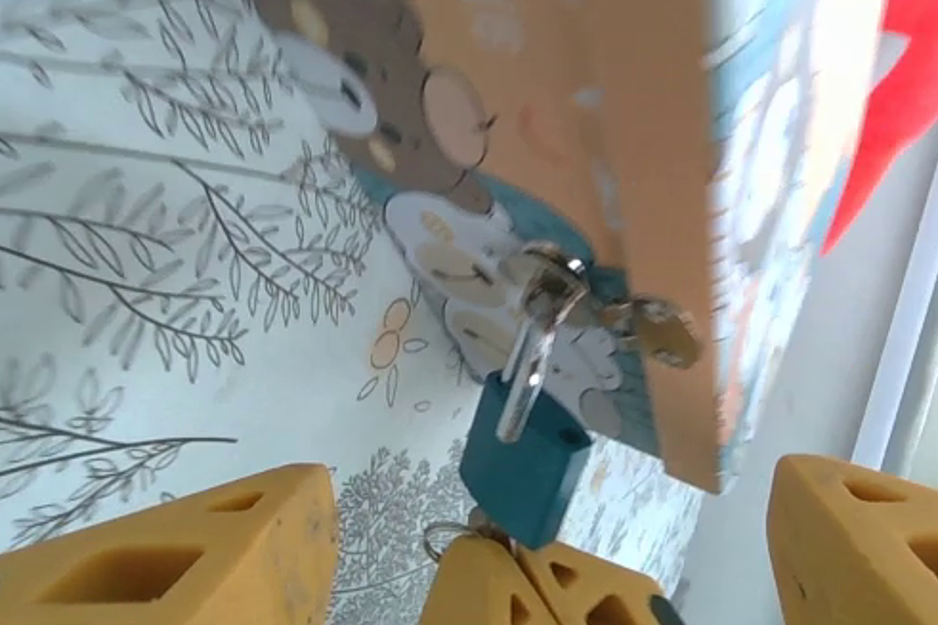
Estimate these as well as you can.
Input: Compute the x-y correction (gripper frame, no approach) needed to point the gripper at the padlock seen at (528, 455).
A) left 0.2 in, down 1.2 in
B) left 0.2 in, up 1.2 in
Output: A) left 0.2 in, down 1.2 in
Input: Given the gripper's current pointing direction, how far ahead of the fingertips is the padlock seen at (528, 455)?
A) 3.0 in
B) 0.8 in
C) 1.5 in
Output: C) 1.5 in
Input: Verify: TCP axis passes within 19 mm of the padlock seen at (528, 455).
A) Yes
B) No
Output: B) No
